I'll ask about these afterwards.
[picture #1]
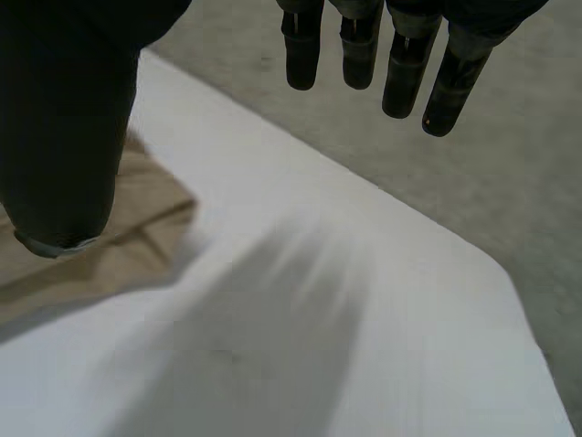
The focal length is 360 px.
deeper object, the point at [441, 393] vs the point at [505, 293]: The point at [505, 293]
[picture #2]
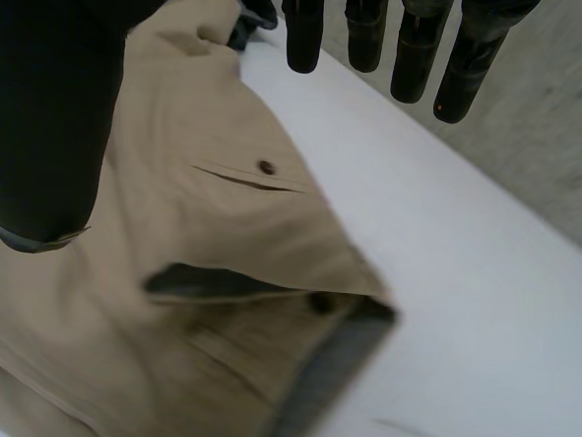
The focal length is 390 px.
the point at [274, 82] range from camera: 54 cm
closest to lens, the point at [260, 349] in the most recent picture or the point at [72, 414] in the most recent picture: The point at [72, 414] in the most recent picture
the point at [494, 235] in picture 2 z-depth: 49 cm
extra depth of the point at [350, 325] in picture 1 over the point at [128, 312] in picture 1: 7 cm
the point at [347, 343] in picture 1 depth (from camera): 23 cm
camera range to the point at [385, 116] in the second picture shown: 64 cm
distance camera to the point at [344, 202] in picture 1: 42 cm
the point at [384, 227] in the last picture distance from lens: 39 cm
